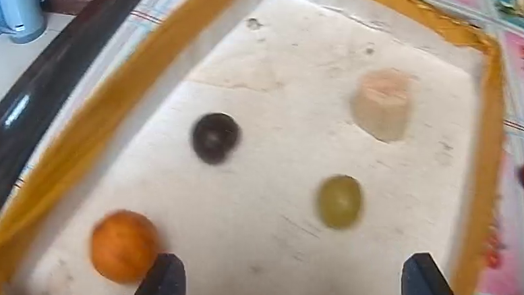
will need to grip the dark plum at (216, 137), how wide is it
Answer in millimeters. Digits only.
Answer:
25
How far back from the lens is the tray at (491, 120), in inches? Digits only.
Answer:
9.1
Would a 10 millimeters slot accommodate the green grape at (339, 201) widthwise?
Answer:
No
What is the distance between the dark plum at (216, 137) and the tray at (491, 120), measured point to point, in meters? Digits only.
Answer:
0.161
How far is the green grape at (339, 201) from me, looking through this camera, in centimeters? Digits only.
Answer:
19.4
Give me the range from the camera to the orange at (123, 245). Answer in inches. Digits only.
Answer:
6.1
